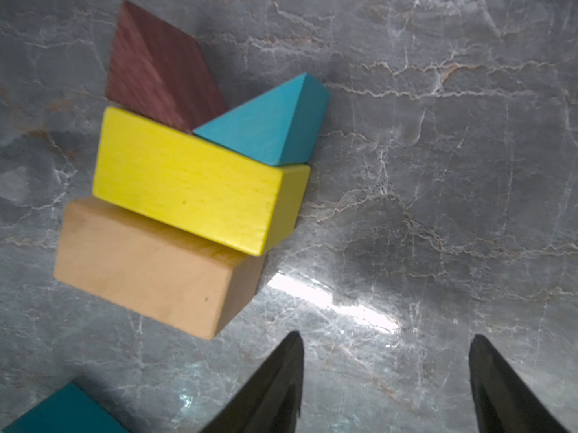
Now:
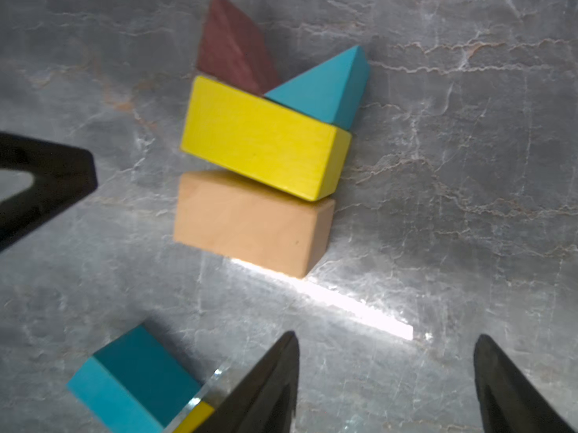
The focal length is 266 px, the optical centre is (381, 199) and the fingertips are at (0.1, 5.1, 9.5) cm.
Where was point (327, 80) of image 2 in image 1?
[270, 114]
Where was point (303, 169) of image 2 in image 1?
[244, 220]
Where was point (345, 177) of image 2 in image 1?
[304, 214]
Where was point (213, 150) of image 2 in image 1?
[133, 196]
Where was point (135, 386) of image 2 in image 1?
out of view
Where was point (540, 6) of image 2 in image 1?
[523, 24]
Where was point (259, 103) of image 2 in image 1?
[187, 141]
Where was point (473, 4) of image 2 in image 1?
[448, 19]
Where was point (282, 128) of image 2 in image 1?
[216, 172]
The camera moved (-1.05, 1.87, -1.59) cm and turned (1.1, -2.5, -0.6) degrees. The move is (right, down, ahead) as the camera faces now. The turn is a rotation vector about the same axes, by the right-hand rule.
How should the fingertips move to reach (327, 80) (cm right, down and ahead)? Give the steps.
Same point in image 1: (270, 114)
Lens distortion: small
Without the rotation = (270, 114) rotated by (-1.1, 2.5, 0.6) degrees = (285, 120)
Shift in x = 285 − 327 = -42 px
Pixels from centre = 285 − 381 = -96 px
Depth = (focal length × move right − pixels from centre × move ahead) ÷ shift = (266 × (-1.05) − (-96) × (-1.59)) ÷ (-42) = (-279.3 − 152.64) ÷ (-42) = -431.94 ÷ (-42) = 10.3 cm
Right of the camera ≈ -2.1 cm
Down from the camera ≈ -4.3 cm
From the fingertips = (right, down, depth) − fingertips = (-2.1, -4.3, 10.3) − (0.1, 5.1, 9.5) = (-2.2, -9.4, 0.8) cm
Between the fingers? no
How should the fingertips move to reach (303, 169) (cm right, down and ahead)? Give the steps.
Same point in image 1: (244, 220)
Lens distortion: small
Without the rotation = (244, 220) rotated by (-1.1, 2.5, 0.6) degrees = (258, 223)
Shift in y = 223 − 169 = 54 px
Pixels from centre = 223 − 199 = 24 px
Depth = (focal length × move down − pixels from centre × move ahead) ÷ shift = (266 × 1.87 − 24 × (-1.59)) ÷ 54 = (497.42 − (-38.16)) ÷ 54 = 535.58 ÷ 54 = 9.9 cm
Right of the camera = (x − centre x) × depth ÷ focal length = (303 − 381) × 9.9 ÷ 266 = -2.9 cm
Down from the camera = (y − centre y) × depth ÷ focal length = (169 − 199) × 9.9 ÷ 266 = -1.1 cm
From the fingertips = (right, down, depth) − fingertips = (-2.9, -1.1, 9.9) − (0.1, 5.1, 9.5) = (-3.0, -6.2, 0.4) cm
Between the fingers? no
